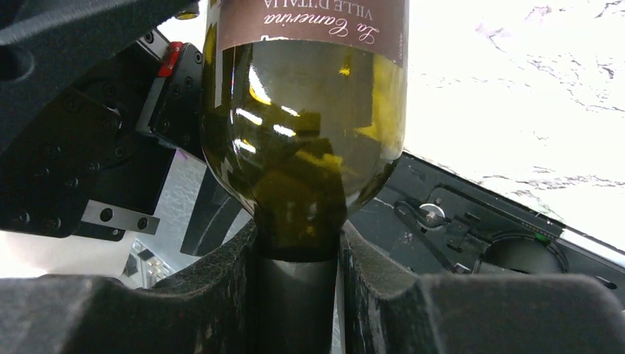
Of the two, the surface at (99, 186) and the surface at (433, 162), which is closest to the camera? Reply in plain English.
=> Between the surface at (433, 162) and the surface at (99, 186), the nearer to the camera turns out to be the surface at (99, 186).
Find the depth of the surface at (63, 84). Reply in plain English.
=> The estimated depth of the surface at (63, 84) from the camera is 8 cm.
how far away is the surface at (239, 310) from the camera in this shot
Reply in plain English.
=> The estimated depth of the surface at (239, 310) from the camera is 9 cm.
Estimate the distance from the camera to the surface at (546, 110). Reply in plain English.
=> From the viewpoint of this photo, the surface at (546, 110) is 25 cm away.
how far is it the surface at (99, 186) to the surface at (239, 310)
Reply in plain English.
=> The distance of the surface at (99, 186) from the surface at (239, 310) is about 10 cm.
